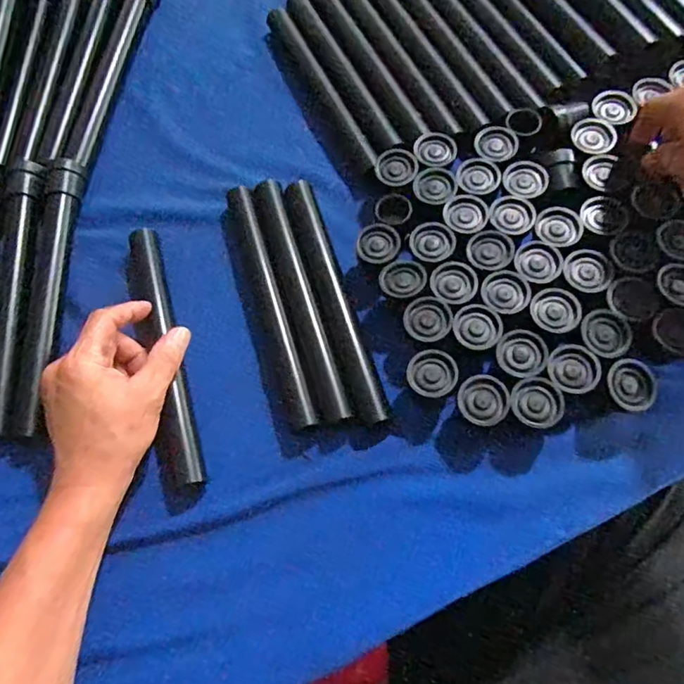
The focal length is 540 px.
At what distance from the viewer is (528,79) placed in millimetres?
481

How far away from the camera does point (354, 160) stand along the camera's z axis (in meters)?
0.47

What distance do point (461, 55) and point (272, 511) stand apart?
0.43 meters

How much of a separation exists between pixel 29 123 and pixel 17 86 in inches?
1.81

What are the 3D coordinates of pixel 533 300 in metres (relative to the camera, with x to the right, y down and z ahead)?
(0.141, -0.030, 0.397)

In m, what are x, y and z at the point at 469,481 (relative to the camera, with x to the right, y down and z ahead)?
(0.091, 0.100, 0.385)

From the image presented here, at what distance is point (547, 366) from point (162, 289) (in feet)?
1.00

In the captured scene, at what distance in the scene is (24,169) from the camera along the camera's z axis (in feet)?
1.59

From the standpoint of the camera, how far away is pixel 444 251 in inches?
16.47

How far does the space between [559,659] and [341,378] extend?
0.28 meters

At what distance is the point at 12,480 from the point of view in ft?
1.38

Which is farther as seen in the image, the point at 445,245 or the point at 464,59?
the point at 464,59

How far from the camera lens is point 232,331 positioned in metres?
0.44

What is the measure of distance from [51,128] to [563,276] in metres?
0.48

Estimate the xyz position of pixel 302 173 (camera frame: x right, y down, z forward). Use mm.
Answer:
(-36, -153, 490)

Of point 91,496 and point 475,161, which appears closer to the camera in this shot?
point 91,496

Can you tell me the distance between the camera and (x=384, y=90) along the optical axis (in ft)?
1.61

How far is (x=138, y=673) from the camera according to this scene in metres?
0.35

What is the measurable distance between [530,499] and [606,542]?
0.426 feet

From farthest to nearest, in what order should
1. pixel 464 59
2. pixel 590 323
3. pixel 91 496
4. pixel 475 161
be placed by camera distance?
pixel 464 59
pixel 475 161
pixel 590 323
pixel 91 496

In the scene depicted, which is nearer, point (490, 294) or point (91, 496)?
point (91, 496)

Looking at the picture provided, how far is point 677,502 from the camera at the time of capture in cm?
45.1

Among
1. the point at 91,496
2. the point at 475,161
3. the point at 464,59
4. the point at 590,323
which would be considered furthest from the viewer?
the point at 464,59
